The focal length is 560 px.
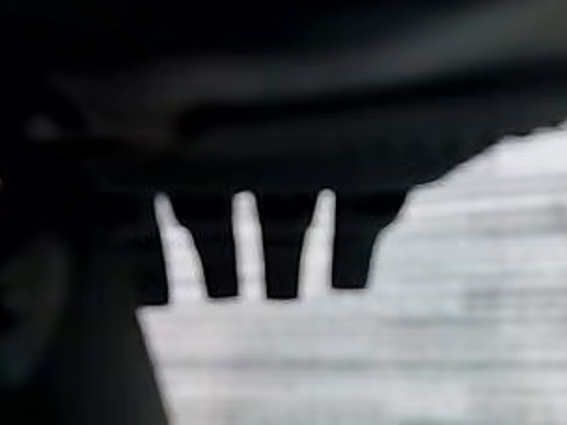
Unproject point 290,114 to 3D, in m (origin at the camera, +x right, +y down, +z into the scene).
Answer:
(0.001, -0.010, 0.062)

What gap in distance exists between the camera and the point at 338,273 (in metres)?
0.138

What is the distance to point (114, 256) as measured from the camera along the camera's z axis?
76 millimetres

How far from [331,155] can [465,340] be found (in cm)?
52.5

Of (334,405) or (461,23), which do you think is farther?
(334,405)

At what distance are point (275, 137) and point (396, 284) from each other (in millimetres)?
542

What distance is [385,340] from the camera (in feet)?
1.866

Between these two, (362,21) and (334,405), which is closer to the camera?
(362,21)

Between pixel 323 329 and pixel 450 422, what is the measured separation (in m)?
0.158

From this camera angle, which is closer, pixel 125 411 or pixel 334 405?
pixel 125 411

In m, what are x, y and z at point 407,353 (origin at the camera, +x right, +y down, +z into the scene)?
(0.126, 0.143, 0.558)

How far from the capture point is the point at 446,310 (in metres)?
0.562

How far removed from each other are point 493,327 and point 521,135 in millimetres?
524

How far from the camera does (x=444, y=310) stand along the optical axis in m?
0.563

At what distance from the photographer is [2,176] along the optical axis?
0.068 metres

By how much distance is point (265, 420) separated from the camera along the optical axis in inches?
22.59

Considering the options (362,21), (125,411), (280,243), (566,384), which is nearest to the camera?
(362,21)

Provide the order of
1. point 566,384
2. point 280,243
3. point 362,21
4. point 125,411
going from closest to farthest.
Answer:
1. point 362,21
2. point 125,411
3. point 280,243
4. point 566,384

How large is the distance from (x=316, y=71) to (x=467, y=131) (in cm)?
2.0

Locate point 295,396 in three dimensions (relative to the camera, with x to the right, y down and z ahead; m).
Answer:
(0.012, 0.195, 0.574)

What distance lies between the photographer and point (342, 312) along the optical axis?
592mm

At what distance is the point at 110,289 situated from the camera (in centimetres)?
7.4

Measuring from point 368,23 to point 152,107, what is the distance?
0.023 m
